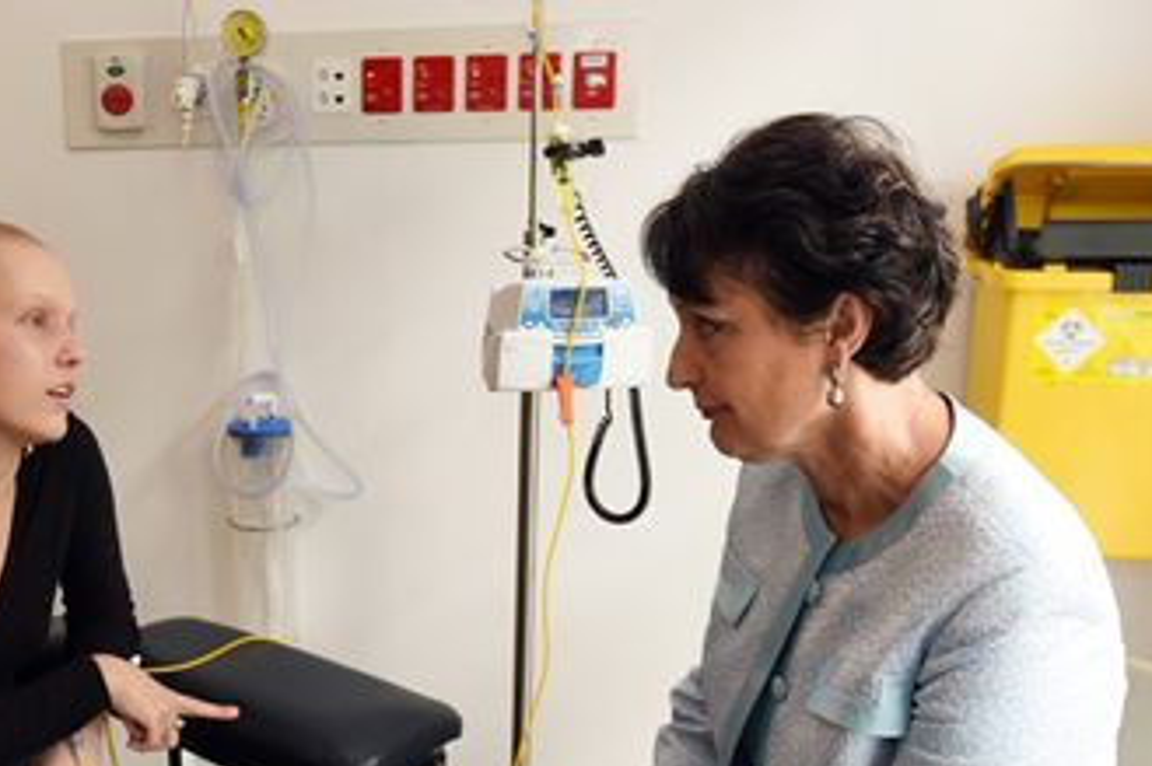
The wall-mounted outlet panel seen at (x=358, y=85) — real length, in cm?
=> About 81.5cm.
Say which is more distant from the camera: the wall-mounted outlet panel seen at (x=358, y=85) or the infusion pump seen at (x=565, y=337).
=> The wall-mounted outlet panel lies farther out.
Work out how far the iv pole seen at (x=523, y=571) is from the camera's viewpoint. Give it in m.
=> It's 2.492m away.
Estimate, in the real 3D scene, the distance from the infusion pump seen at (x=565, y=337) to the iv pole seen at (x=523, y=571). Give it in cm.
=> Estimated: 36.2cm.
